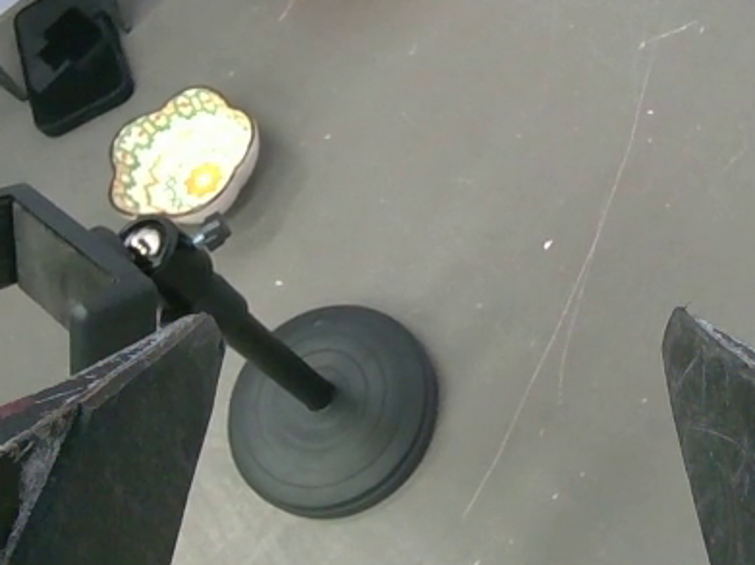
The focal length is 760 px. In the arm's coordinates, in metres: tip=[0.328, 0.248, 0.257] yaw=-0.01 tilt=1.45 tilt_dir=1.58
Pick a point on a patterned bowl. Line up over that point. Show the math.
Patterned bowl: at (184, 157)
Spot straight below the gripper: (545, 552)
Offset right in the image ≈ -0.223 m
Offset up in the image ≈ 0.251 m
Image right, in the arm's axes = (cos(yaw), sin(yaw)) = (cos(-0.01), sin(-0.01)) = (1.000, -0.010)
Image up, in the arm's axes = (-sin(yaw), cos(yaw)) = (0.010, 1.000)
Move = offset right * image right + offset up * image up = -0.223 * (1.000, -0.010) + 0.251 * (0.010, 1.000) = (-0.220, 0.253) m
New position = tip + move = (0.328, 0.248) + (-0.220, 0.253) = (0.108, 0.501) m
Length of the move = sqrt((-0.220)^2 + 0.253^2) = 0.335 m
Lined up before moving (within 0.02 m)? 0.335 >= 0.02, so no
